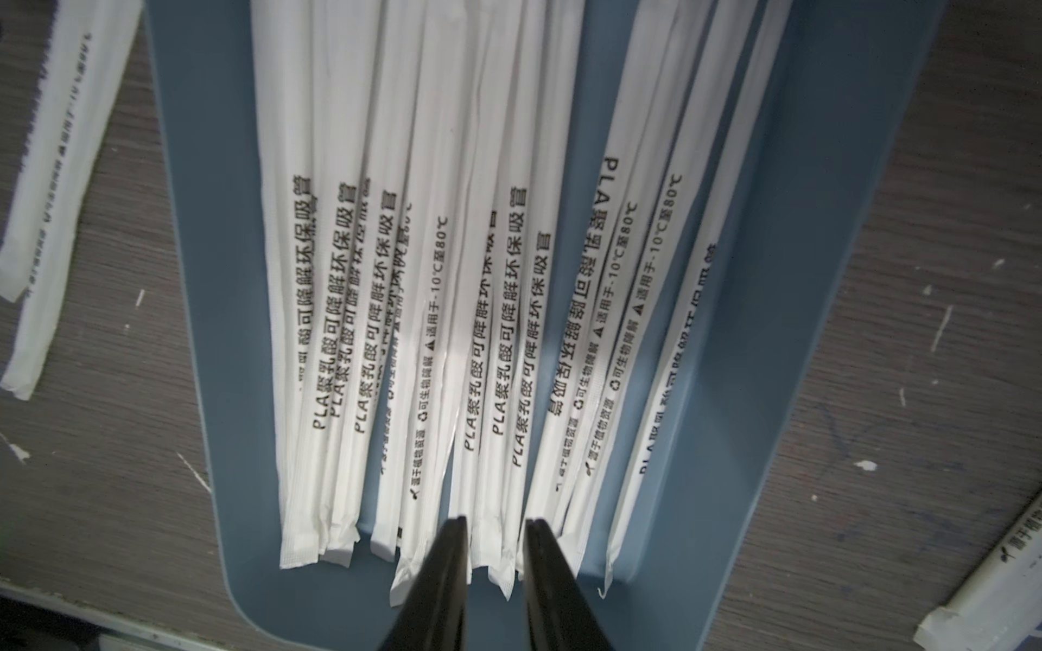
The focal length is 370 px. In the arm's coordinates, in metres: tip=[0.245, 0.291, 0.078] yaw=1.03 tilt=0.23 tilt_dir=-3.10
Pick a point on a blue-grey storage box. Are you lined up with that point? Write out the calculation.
Blue-grey storage box: pixel (345, 613)
Going straight down, the gripper lands at: (526, 424)
Error right in the image: about -0.075 m
Error up in the image: about -0.083 m
Image right, in the arm's axes = (cos(yaw), sin(yaw)) = (cos(1.03), sin(1.03)) = (0.515, 0.857)
Image up, in the arm's axes = (-sin(yaw), cos(yaw)) = (-0.857, 0.515)
Move = error right * image right + error up * image up = -0.075 * (0.515, 0.857) + (-0.083) * (-0.857, 0.515) = (0.033, -0.107) m
Goal = tip + move = (0.245, 0.291) + (0.033, -0.107) = (0.278, 0.184) m
Length of the move = sqrt(0.033^2 + (-0.107)^2) = 0.112 m
Lined up (within 0.02 m)? 0.112 >= 0.02, so no
